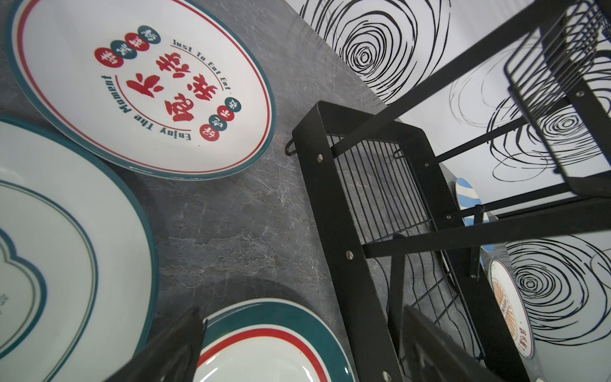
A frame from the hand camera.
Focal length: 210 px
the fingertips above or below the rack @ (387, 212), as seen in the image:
below
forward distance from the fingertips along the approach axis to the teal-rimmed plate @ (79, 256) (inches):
1.7
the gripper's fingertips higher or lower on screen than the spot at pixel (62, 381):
higher
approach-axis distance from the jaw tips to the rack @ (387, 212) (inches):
9.7
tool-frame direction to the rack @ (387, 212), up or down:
down
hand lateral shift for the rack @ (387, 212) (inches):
right: 5.6
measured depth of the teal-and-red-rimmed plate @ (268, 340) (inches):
7.2
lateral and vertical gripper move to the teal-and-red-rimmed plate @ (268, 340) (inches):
left: 1.2, then down: 3.9
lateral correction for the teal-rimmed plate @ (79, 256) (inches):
left: 5.7
